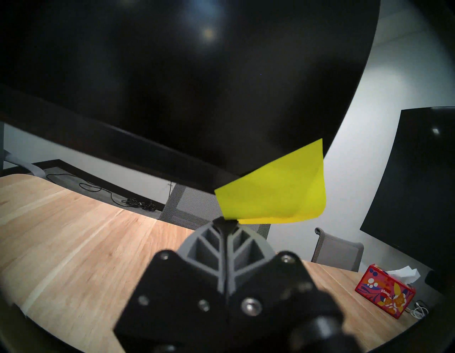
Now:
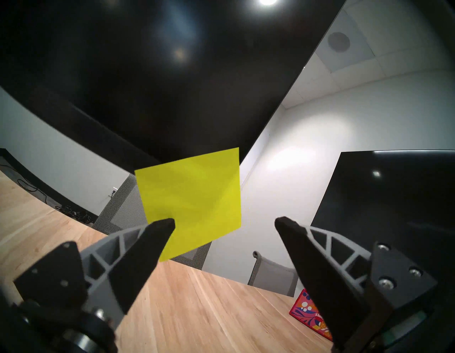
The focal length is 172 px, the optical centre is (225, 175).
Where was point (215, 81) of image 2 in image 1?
[291, 64]
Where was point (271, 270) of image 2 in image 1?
[335, 246]
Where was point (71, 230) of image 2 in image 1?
[141, 227]
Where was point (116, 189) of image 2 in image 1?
hidden
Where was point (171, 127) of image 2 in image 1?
[248, 133]
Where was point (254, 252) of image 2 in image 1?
[317, 228]
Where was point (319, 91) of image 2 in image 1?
hidden
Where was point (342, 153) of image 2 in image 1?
[402, 111]
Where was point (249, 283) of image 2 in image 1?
[312, 260]
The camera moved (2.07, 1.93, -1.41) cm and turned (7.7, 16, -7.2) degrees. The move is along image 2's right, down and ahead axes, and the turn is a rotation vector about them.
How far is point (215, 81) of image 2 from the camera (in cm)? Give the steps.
Same point in image 1: (291, 64)
Lens distortion: too large to triangulate
Depth ≈ 10.5 cm
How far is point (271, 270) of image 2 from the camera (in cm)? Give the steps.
Same point in image 1: (335, 246)
Lens distortion: too large to triangulate
Depth ≈ 89.6 cm
